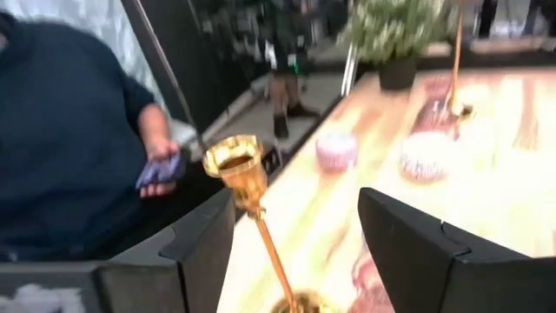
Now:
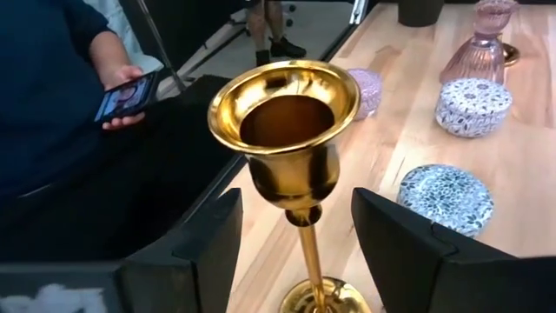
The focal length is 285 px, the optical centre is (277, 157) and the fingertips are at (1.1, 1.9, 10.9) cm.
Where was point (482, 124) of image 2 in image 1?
[433, 170]
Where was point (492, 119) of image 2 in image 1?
[440, 165]
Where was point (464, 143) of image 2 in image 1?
[424, 186]
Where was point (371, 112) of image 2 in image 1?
[350, 165]
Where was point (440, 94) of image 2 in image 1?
[403, 147]
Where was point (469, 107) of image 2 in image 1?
[422, 156]
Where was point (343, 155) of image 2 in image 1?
[325, 198]
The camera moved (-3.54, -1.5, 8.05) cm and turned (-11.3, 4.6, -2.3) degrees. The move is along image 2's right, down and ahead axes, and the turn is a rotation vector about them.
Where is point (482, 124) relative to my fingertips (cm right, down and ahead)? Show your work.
In image 1: (433, 170)
Lens distortion: small
With the camera's turn undone = (433, 170) rotated by (11.3, -4.6, 2.3) degrees = (406, 120)
Shift in x = 406 - 482 = -76 px
Pixels from centre = 406 - 277 = 129 px
Depth = (focal length × move right - pixels from centre × move ahead) / shift = (285 × (-3.54) - 129 × 8.05) / (-76) = (-1008.9 - 1038.45) / (-76) = -2047.35 / (-76) = 26.9 cm
Right of the camera ≈ 19.7 cm
Down from the camera ≈ -3.1 cm
Offset = (right, down, depth) - fingertips = (19.7, -3.1, 26.9) - (1.1, 1.9, 10.9) = (18.6, -5.0, 16.0) cm
Is that point where the fingertips would close? no
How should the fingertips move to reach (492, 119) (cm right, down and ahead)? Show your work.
In image 1: (440, 165)
Lens distortion: small
With the camera's turn undone = (440, 165) rotated by (11.3, -4.6, 2.3) degrees = (413, 115)
Shift in x = 413 - 492 = -79 px
Pixels from centre = 413 - 277 = 136 px
Depth = (focal length × move right - pixels from centre × move ahead) / shift = (285 × (-3.54) - 136 × 8.05) / (-79) = (-1008.9 - 1094.8) / (-79) = -2103.7 / (-79) = 26.6 cm
Right of the camera ≈ 20.4 cm
Down from the camera ≈ -3.6 cm
Offset = (right, down, depth) - fingertips = (20.4, -3.6, 26.6) - (1.1, 1.9, 10.9) = (19.3, -5.5, 15.7) cm
Is that point where the fingertips would close? no
